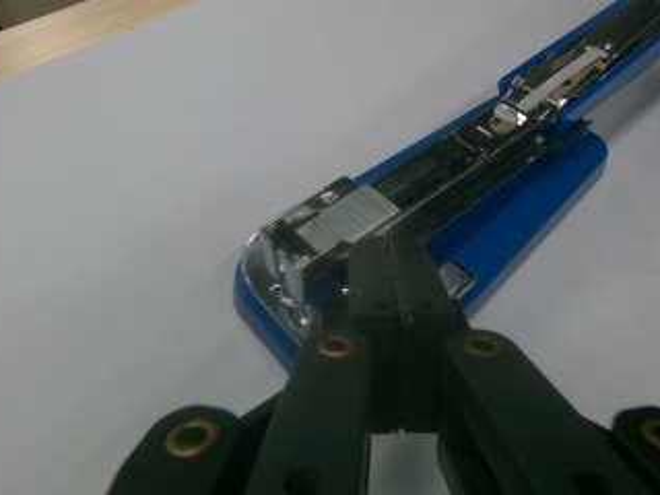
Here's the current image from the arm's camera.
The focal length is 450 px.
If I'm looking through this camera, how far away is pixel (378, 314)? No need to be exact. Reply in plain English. I'd estimate 8 cm.
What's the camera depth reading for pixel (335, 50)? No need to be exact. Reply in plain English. I'd estimate 22 cm.
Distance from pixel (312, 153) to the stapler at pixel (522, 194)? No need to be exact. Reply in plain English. The distance is about 8 cm.
